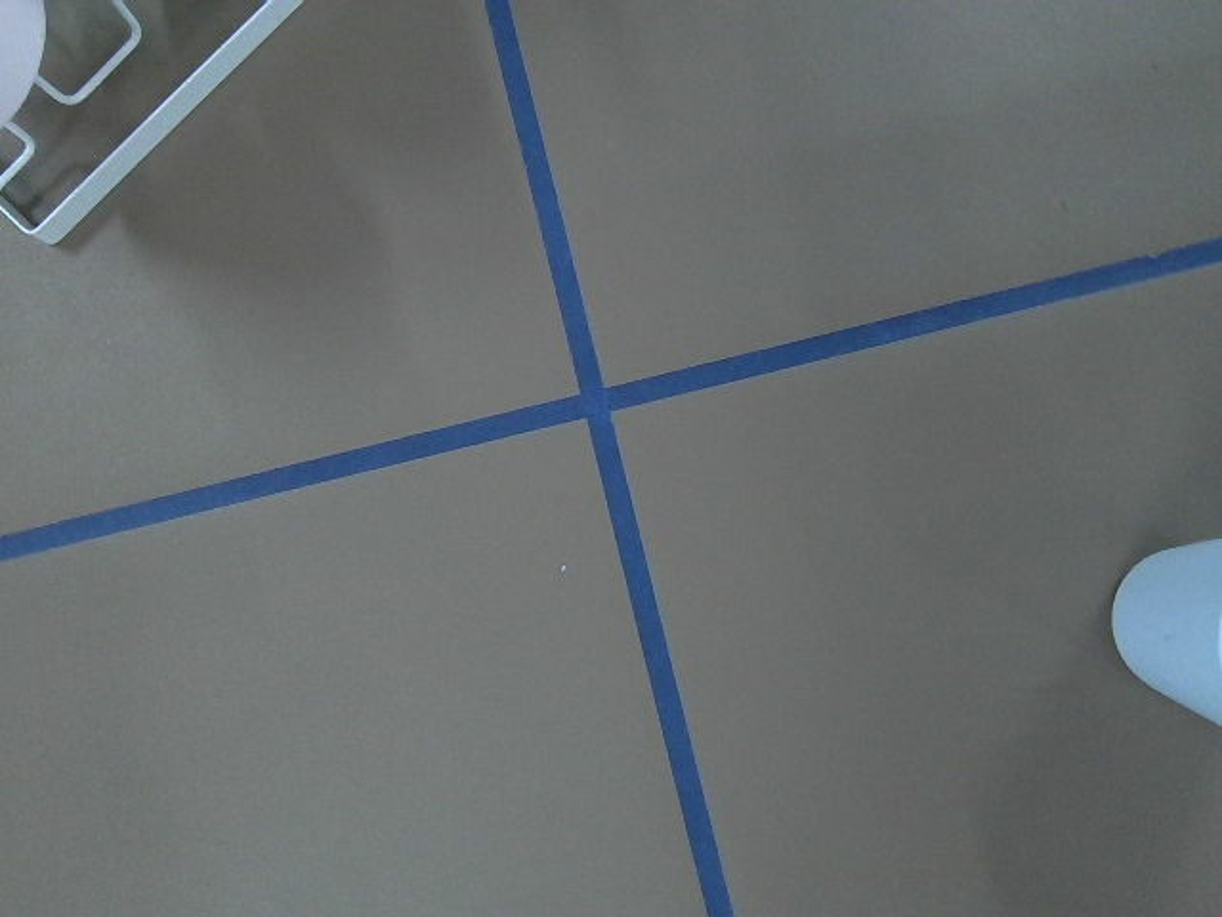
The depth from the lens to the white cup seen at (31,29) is 28.3 cm.
